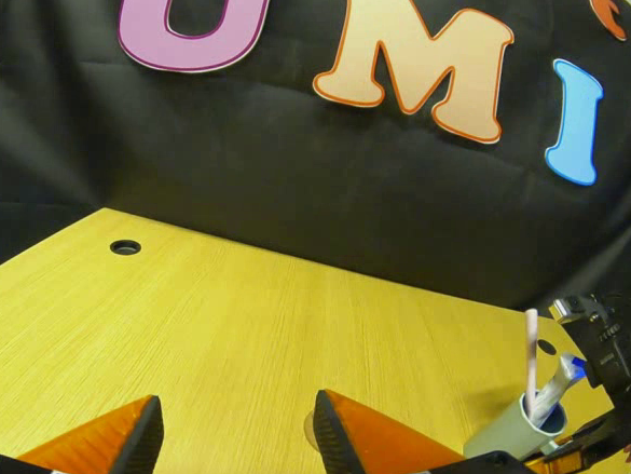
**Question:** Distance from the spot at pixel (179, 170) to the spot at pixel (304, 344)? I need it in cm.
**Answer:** 39.3 cm

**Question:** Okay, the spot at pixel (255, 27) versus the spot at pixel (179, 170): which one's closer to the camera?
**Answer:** The spot at pixel (255, 27)

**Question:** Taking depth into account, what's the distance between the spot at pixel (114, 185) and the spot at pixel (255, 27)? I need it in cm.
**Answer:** 40.9 cm

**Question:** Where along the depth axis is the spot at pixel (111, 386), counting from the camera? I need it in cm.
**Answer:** 26.9 cm

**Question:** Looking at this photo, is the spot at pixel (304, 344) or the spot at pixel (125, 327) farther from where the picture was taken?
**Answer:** The spot at pixel (304, 344)

